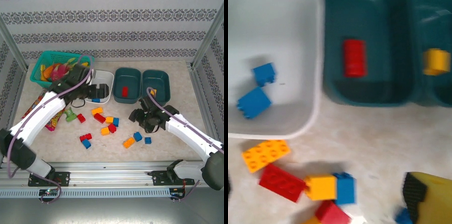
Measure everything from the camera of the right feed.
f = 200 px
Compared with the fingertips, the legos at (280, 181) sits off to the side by 5.1cm to the left.
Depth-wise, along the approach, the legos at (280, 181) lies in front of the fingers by 14.2cm.
